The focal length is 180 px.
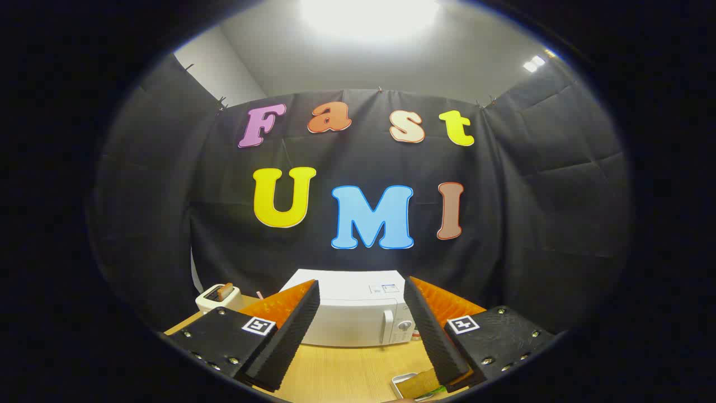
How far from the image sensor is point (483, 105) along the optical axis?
2.942 ft

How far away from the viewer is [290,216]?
73.9 centimetres

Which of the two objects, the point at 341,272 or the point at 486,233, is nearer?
the point at 341,272

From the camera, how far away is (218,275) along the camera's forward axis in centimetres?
69.8

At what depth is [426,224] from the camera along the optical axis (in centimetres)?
75.5

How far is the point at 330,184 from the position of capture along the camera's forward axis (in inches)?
30.15

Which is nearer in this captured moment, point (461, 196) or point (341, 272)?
point (341, 272)

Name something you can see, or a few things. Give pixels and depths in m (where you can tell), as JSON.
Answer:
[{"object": "white microwave", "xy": [352, 313], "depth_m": 0.410}, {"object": "white toaster", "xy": [218, 298]}, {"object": "wooden counter", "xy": [347, 369]}, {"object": "small white tray", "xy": [394, 384]}]

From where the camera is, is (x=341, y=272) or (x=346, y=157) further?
(x=346, y=157)

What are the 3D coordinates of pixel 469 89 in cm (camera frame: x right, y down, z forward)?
(121.3, -156.8, 139.2)

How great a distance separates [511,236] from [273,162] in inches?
48.07

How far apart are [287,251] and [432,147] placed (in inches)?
34.61

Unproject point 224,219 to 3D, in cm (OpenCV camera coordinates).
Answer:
(-68.9, 6.0, 71.8)

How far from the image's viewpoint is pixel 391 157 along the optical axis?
79.4 cm

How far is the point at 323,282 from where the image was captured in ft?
1.880

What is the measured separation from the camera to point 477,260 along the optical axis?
2.492 ft

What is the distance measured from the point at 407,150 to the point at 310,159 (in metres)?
0.452

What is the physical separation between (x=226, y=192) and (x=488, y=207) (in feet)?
4.329
